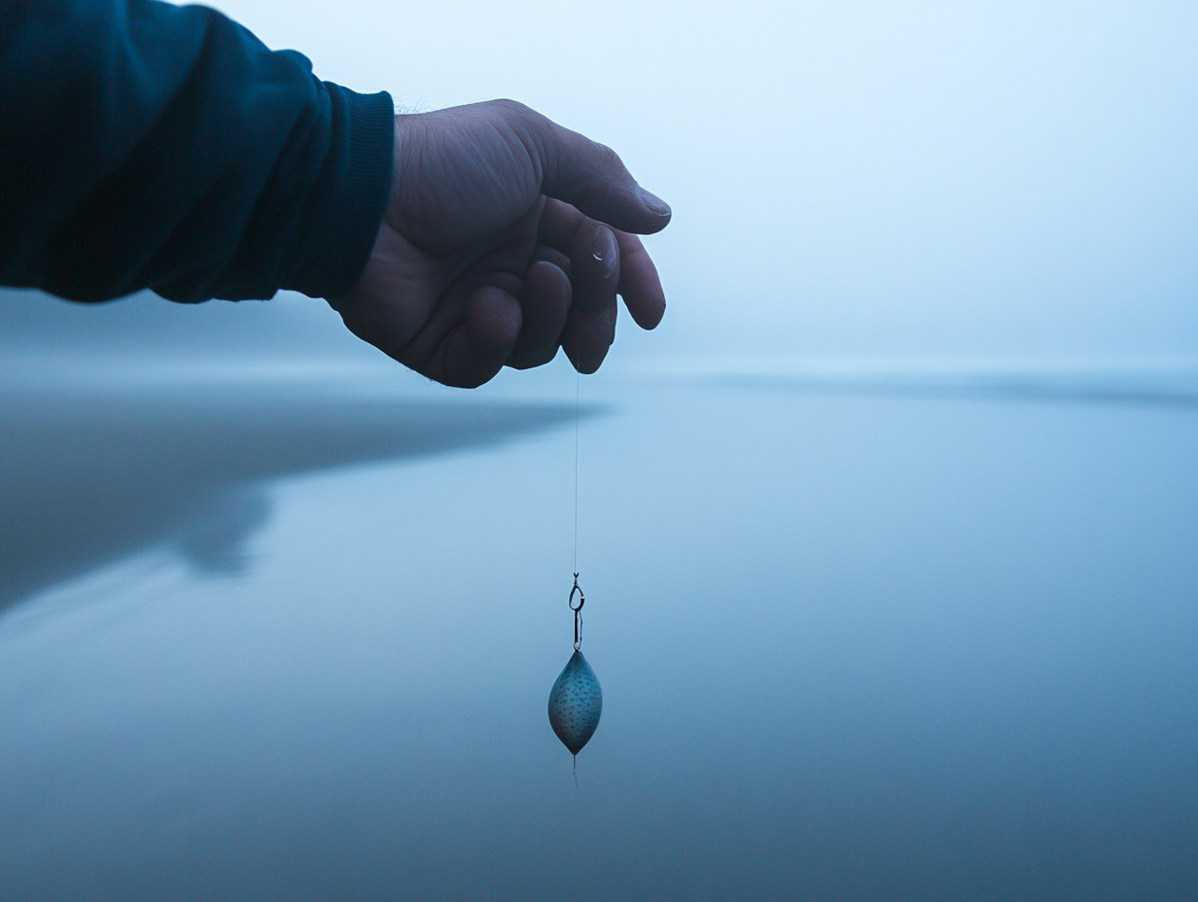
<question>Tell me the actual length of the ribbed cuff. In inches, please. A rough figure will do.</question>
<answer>Roughly 3 inches</answer>
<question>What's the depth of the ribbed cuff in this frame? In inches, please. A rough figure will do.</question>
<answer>Roughly 14 inches</answer>
